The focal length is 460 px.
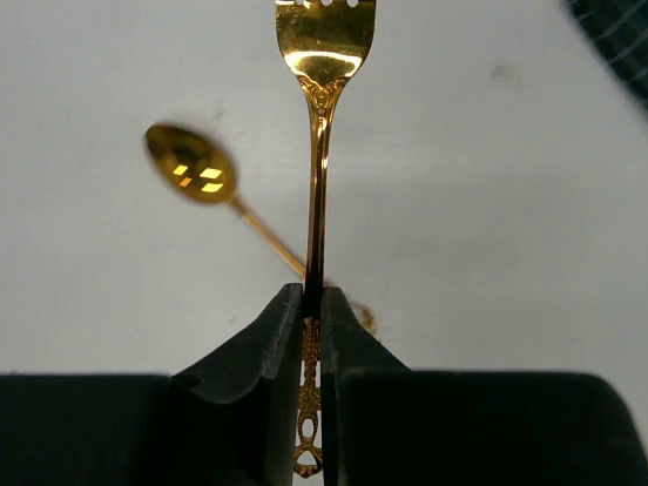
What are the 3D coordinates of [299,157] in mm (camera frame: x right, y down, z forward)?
(-16, -58, 314)

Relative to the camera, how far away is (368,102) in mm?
307

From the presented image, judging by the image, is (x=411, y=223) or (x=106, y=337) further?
(x=106, y=337)

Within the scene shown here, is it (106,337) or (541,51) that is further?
(106,337)

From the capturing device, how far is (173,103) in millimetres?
314

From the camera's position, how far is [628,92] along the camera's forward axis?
0.966 ft

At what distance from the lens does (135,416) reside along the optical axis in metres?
0.033

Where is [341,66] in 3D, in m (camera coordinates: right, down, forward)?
(0.005, -0.051, 0.133)

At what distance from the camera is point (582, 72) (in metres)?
0.295

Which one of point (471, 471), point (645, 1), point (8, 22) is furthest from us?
point (8, 22)

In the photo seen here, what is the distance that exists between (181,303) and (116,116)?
0.138 m

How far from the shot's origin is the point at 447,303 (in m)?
0.320

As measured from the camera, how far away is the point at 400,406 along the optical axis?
3.7 cm

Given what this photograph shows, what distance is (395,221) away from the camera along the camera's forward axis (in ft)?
1.035

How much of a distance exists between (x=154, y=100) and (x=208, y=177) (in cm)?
6.6

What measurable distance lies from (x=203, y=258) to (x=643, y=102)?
314mm

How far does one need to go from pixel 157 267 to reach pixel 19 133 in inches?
5.32

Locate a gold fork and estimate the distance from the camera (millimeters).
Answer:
(318, 129), 134 millimeters
